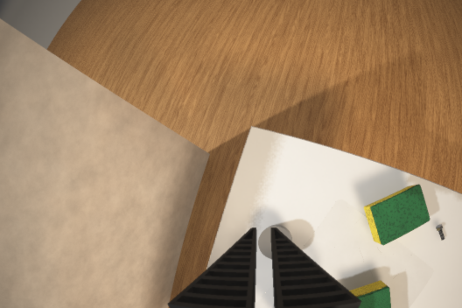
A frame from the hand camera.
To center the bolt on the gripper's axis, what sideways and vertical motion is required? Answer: 30.1 cm to the right, 7.9 cm down
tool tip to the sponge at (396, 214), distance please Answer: 21.4 cm
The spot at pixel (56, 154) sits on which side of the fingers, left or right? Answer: left
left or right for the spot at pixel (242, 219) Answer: left
